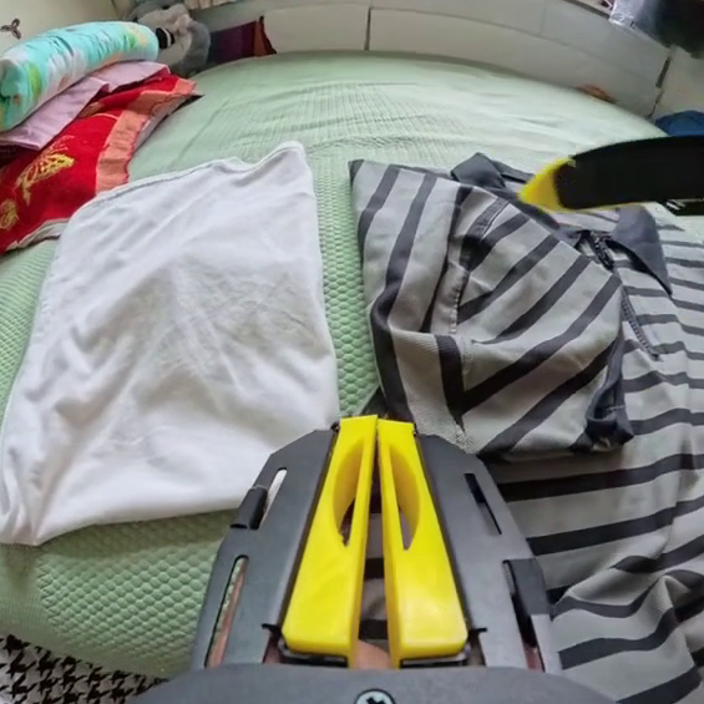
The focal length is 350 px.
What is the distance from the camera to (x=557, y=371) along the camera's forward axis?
0.236 meters

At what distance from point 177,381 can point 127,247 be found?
0.664 ft

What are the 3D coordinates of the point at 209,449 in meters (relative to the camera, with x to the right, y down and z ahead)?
(-0.100, 0.063, 0.226)

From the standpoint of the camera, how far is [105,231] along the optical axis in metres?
0.355

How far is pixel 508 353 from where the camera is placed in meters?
0.236

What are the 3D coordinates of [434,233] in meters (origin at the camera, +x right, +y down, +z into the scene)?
(0.075, -0.115, 0.325)

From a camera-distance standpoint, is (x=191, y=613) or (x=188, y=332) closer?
(x=191, y=613)

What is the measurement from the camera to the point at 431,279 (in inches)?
11.49

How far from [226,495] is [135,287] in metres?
0.201

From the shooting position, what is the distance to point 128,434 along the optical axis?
0.777 ft

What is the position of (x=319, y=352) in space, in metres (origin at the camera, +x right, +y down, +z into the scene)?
(-0.024, -0.001, 0.260)

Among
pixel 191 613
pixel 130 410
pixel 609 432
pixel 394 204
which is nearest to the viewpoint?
pixel 191 613

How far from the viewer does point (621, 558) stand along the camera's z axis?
0.173 metres

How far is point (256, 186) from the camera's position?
1.270ft

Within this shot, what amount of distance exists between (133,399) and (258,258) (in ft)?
0.502

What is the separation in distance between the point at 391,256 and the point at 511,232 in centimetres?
13.6

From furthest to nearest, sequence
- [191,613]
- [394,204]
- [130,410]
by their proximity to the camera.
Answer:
1. [394,204]
2. [130,410]
3. [191,613]

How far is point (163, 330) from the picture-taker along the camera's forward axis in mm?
266

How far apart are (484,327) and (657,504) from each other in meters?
0.202

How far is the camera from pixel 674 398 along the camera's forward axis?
0.231m

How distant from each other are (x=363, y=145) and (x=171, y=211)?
0.288 metres

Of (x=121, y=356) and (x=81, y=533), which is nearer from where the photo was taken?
(x=81, y=533)

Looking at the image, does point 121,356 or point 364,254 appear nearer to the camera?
point 121,356
